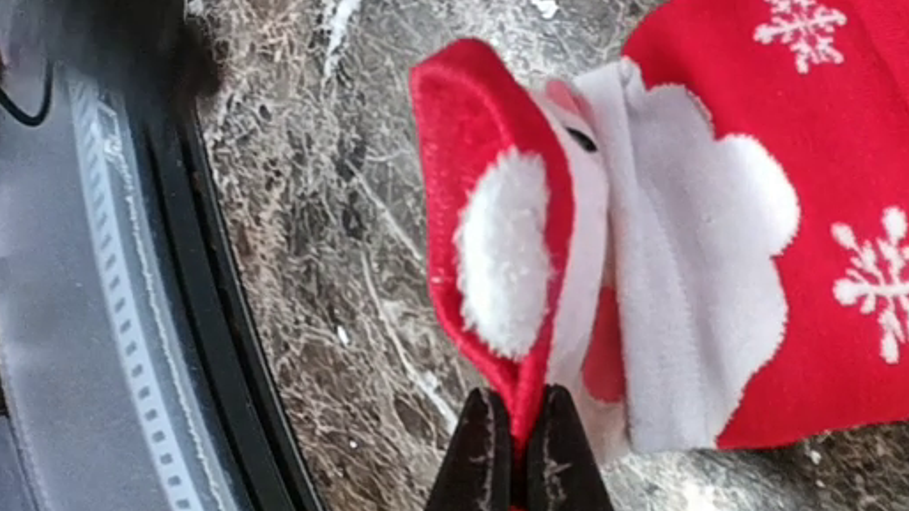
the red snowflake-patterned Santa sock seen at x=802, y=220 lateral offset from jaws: 4.3 cm to the right.
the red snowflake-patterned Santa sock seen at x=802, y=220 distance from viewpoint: 8.5 cm.
